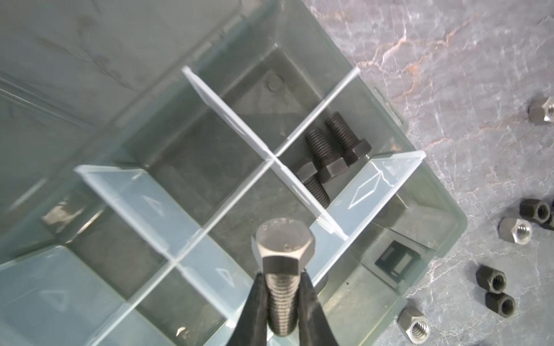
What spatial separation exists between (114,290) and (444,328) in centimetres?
30.0

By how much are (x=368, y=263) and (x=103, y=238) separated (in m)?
0.211

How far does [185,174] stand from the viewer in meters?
0.149

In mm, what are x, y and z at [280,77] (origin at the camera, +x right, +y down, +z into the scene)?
(-3, -72, 161)

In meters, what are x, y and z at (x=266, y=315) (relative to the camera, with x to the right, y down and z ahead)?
(-0.006, 0.052, 0.075)

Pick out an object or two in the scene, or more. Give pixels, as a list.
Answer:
- silver screw (283,242)

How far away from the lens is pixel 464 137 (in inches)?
7.75

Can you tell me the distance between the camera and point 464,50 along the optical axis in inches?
7.72

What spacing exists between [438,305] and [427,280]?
0.091 ft

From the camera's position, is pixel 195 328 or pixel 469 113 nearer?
pixel 195 328

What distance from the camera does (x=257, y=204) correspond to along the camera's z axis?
0.522 feet

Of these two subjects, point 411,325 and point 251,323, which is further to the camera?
point 411,325

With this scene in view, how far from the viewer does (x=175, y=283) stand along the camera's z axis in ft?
0.492

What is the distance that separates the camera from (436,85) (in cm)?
19.1

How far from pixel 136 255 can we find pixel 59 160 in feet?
0.267

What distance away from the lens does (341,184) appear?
17.0cm

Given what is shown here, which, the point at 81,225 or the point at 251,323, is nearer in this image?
the point at 251,323

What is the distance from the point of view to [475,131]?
0.654ft
